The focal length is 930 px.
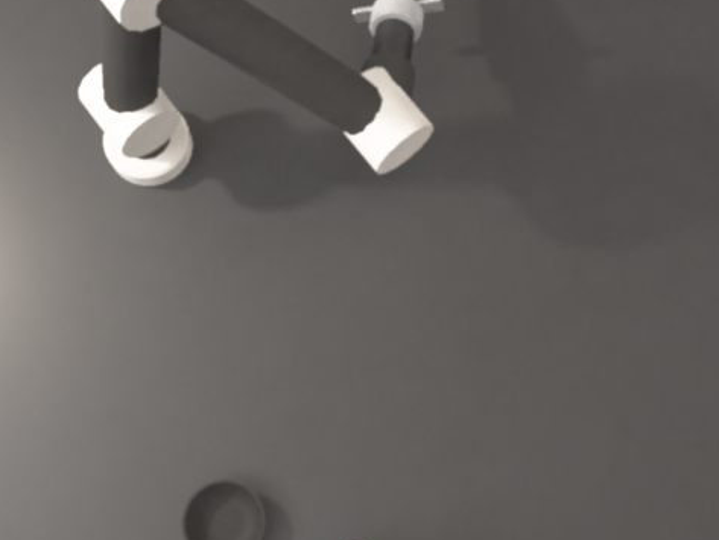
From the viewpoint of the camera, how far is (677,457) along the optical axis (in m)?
1.068

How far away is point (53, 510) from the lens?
1039 millimetres

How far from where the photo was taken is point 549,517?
104.9cm

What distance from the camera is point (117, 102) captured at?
972 mm

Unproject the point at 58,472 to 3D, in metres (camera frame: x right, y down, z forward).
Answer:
(-0.335, 0.225, 1.049)

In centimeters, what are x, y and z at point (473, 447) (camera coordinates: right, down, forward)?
(12.9, 20.1, 106.6)

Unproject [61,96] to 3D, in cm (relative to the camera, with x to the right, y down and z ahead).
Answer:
(-37.2, -21.7, 116.2)

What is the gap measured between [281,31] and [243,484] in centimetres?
48.4

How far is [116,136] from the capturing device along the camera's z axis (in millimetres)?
1000

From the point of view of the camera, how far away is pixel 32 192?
3.706 feet

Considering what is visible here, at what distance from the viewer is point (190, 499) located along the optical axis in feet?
3.346

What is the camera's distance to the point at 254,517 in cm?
103.3

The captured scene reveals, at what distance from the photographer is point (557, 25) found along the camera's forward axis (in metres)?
1.202

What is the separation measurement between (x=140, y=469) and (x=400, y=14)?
58.4 cm
